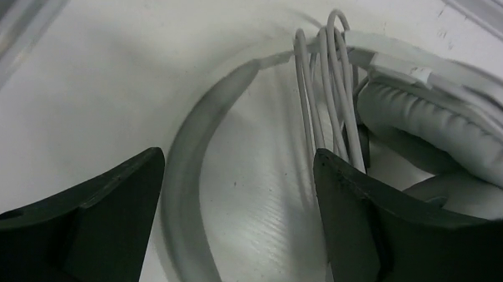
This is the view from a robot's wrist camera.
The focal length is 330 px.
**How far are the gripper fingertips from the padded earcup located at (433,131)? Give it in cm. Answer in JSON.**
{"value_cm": 10.4}

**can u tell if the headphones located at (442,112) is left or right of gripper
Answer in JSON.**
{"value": "right"}

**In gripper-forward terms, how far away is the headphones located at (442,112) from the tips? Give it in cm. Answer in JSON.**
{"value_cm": 2.4}

